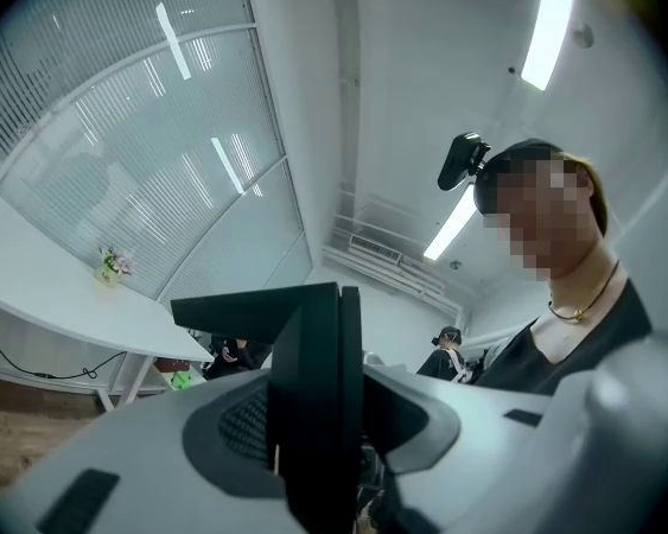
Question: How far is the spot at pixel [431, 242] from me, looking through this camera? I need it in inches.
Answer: Its depth is about 84.9 in.

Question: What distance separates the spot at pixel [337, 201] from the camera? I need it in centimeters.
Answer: I'd say 313.8 cm.

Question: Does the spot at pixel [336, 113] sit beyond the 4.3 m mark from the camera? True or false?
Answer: false

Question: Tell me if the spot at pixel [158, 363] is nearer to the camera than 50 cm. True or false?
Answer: false

